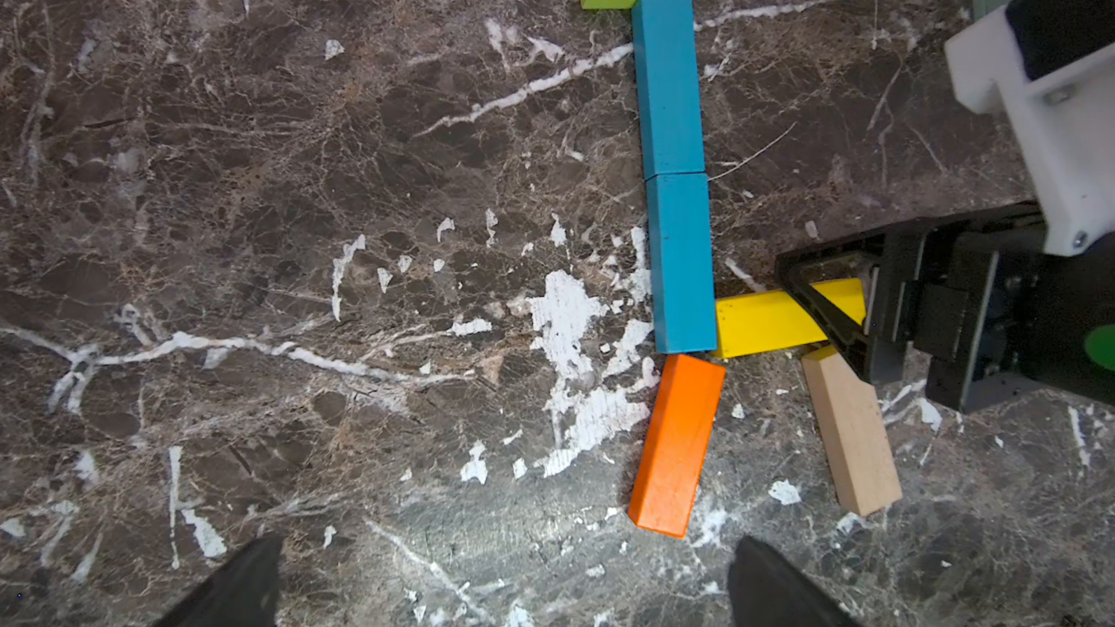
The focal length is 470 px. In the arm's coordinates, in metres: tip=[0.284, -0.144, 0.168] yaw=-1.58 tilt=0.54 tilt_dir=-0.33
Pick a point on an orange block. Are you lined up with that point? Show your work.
Orange block: at (678, 441)
Where the gripper would land: (451, 418)
Offset right in the picture ≈ 0.121 m
Offset up in the picture ≈ -0.013 m
Picture right, in the arm's axes = (cos(yaw), sin(yaw)) = (cos(-1.58), sin(-1.58)) = (-0.009, -1.000)
Picture up, in the arm's axes = (-sin(yaw), cos(yaw)) = (1.000, -0.009)
Move = offset right · picture right + offset up · picture up = 0.121 · (-0.009, -1.000) + (-0.013) · (1.000, -0.009) = (-0.014, -0.121) m
New position = tip + move = (0.284, -0.144) + (-0.014, -0.121) = (0.270, -0.265) m
Length of the move = √((-0.014)² + (-0.121)²) = 0.122 m
Lined up (within 0.02 m)? 0.122 ≥ 0.02, so no
